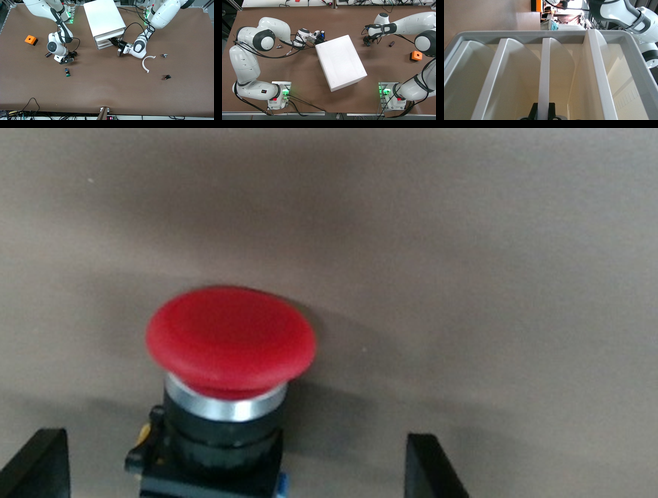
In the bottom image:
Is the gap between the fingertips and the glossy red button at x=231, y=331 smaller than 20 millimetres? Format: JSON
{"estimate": false}
